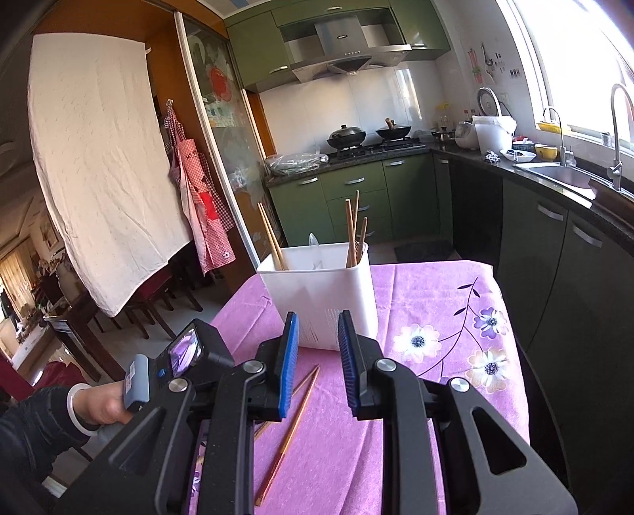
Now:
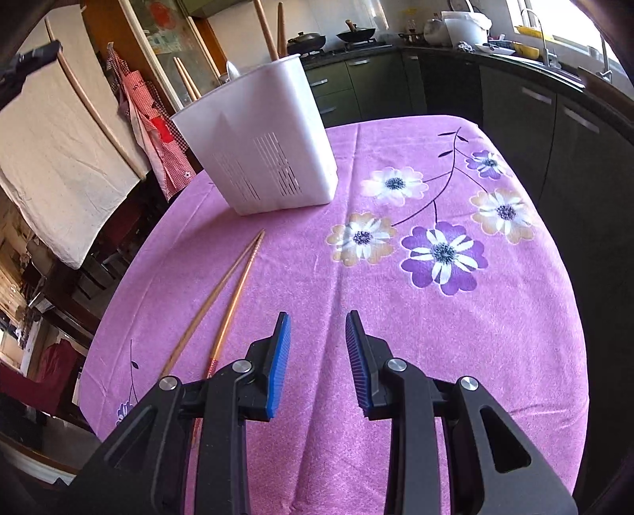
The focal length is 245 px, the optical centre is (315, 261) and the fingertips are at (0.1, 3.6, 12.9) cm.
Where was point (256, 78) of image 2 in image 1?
[339, 275]
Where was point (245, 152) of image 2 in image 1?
[315, 314]
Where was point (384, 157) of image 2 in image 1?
[413, 312]
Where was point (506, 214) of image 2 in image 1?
[491, 370]
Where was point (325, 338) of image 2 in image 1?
[360, 448]
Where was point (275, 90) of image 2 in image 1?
[349, 288]
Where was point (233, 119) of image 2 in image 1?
[313, 293]
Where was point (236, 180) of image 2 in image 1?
[302, 326]
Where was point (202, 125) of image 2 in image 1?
[286, 288]
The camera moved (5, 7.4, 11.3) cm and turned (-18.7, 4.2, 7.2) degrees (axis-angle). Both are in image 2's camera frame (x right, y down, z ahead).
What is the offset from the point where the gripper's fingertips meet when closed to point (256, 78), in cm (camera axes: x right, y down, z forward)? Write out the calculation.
In image 1: (339, 275)
Lens distortion: too large to triangulate
Depth by eye: about 15.3 cm
Right of the camera: about -4.7 cm
Down from the camera: about -14.9 cm
Offset = (right, down, depth) - fingertips = (-4.7, -14.9, 15.3) - (0.1, 3.6, 12.9) = (-4.8, -18.5, 2.4) cm
Is that point where the fingertips would close? no
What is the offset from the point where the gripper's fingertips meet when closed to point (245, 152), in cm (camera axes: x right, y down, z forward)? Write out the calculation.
In image 1: (315, 314)
Lens distortion: too large to triangulate
Depth by eye: about 22.1 cm
Right of the camera: about -7.0 cm
Down from the camera: about -10.9 cm
Offset = (right, down, depth) - fingertips = (-7.0, -10.9, 22.1) - (0.1, 3.6, 12.9) = (-7.1, -14.5, 9.2) cm
Is that point where the fingertips would close? no
